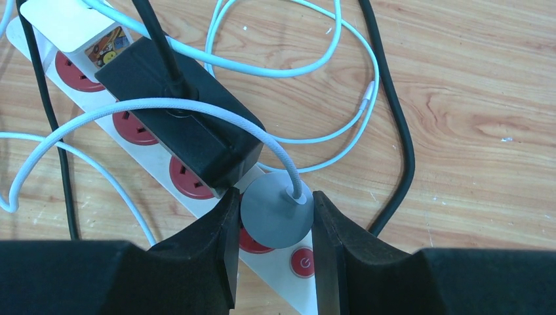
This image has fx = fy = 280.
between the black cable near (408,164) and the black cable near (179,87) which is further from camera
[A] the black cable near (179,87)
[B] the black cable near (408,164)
B

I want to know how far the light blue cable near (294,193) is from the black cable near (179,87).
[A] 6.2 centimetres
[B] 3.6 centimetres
A

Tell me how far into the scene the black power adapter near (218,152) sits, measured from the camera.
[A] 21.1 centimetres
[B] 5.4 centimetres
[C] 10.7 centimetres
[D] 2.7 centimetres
C

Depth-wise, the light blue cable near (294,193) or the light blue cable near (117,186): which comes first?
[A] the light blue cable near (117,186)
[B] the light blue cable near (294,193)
B

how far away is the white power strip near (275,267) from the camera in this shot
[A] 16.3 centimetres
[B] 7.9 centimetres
A

